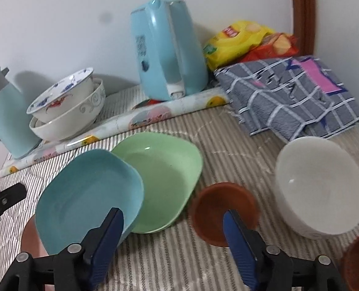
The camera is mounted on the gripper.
[INFO] 3D dist the blue plate @ 86,196 to the surface at 99,19 (inches): 15.9
[INFO] 3D dist the white bowl @ 320,187 to the green plate @ 163,181 (inches): 8.8
[INFO] 3D dist the small brown dish @ 221,206 to the checked cloth @ 286,95 (inches): 8.8
[INFO] 3D dist the surface at 203,258 to the surface at 175,29 (inches): 13.7
[INFO] 3D dist the surface at 91,138 to the surface at 168,34 (inches): 9.2
[INFO] 3D dist the surface at 329,219 to the surface at 126,276 (inches): 10.4
[INFO] measured depth of the blue plate @ 86,196 (inches): 8.5
